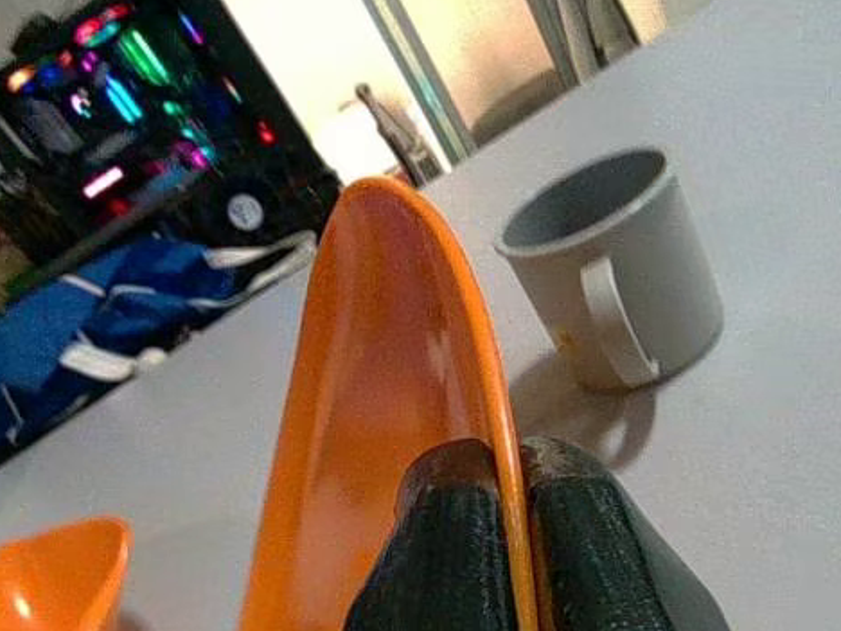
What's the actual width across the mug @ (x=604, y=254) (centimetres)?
Around 7.3 centimetres
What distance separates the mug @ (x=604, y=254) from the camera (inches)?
Around 10.7 inches
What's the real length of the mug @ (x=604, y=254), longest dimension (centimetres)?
Around 10.3 centimetres
